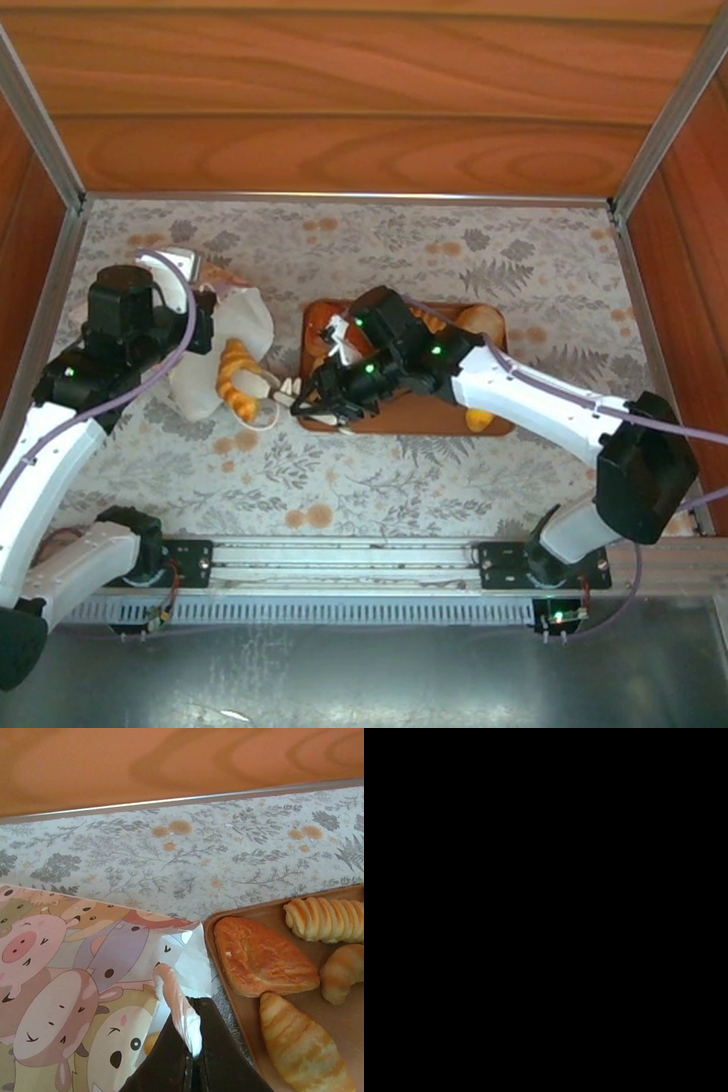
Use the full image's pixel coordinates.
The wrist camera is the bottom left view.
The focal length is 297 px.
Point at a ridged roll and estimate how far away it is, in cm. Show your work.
Pixel: (333, 920)
Opposite edges: (334, 943), (335, 899)
Size in pixels = √((335 − 334)² + (943 − 899)²) = 44 px
Physical size ≈ 6.2 cm
Depth = focal length × physical size / size in pixels = 297 × 6.2 / 44 = 41.9 cm
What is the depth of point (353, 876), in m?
0.521
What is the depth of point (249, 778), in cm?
63.6
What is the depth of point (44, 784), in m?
0.498
